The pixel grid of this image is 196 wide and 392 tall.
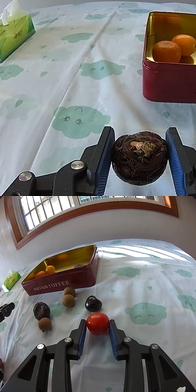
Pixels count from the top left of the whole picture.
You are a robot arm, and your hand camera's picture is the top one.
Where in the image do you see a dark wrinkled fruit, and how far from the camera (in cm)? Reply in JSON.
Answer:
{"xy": [140, 158], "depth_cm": 9.5}

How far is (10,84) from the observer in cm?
26.6

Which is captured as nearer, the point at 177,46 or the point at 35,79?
the point at 177,46

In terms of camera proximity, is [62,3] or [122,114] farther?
[62,3]

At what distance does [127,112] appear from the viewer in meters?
0.187

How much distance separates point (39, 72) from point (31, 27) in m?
0.191

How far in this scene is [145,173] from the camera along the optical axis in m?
0.095

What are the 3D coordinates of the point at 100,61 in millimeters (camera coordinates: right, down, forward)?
(3, -57, 269)

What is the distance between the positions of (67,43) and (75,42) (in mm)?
15

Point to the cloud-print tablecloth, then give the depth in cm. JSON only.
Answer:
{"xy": [23, 109], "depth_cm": 21.8}

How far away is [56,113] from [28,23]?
0.287 metres

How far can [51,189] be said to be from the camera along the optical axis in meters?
0.074

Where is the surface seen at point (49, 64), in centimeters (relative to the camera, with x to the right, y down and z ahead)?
(-8.4, -5.4, 28.7)

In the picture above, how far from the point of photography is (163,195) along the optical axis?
0.119 m

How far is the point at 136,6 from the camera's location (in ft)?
1.516

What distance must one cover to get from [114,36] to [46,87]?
169 millimetres

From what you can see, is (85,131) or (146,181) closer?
(146,181)

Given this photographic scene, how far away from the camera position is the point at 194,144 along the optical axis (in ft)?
0.472

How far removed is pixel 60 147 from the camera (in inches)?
6.72
